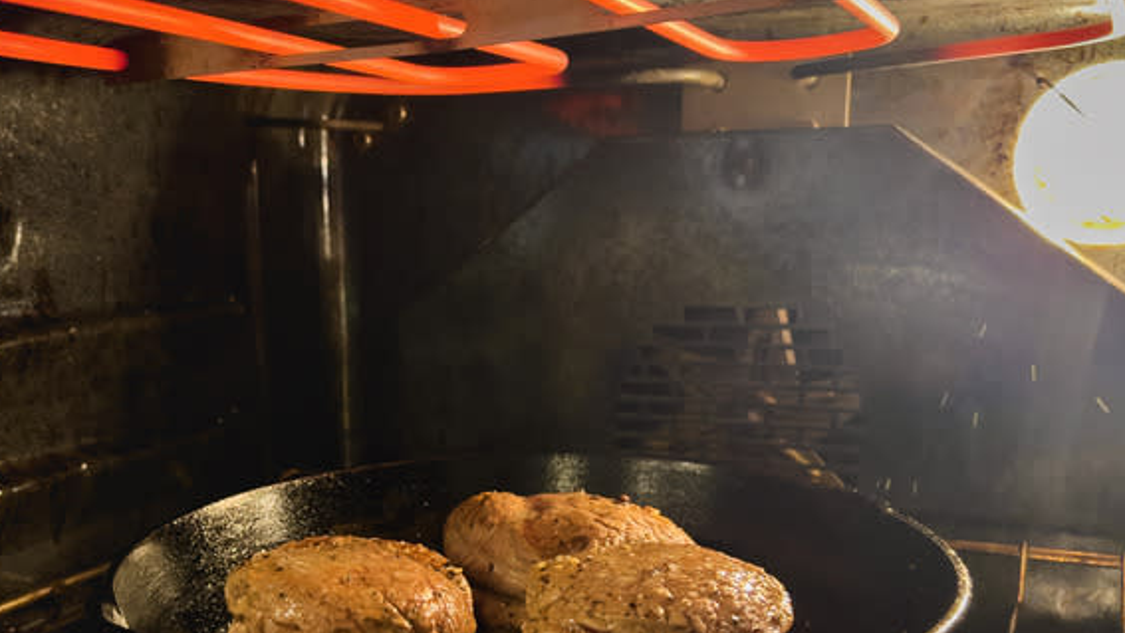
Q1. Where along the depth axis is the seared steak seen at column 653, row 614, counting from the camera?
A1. 37.1 cm from the camera.

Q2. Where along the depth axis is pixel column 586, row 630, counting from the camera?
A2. 37.6 cm from the camera.

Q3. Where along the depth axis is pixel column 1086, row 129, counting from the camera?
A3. 53.4 cm from the camera.

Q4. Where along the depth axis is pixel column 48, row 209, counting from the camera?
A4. 54.2 cm from the camera.

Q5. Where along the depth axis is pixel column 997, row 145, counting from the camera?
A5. 55.2 cm from the camera.

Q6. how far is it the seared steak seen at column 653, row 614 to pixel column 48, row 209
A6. I'd say 35.4 cm.

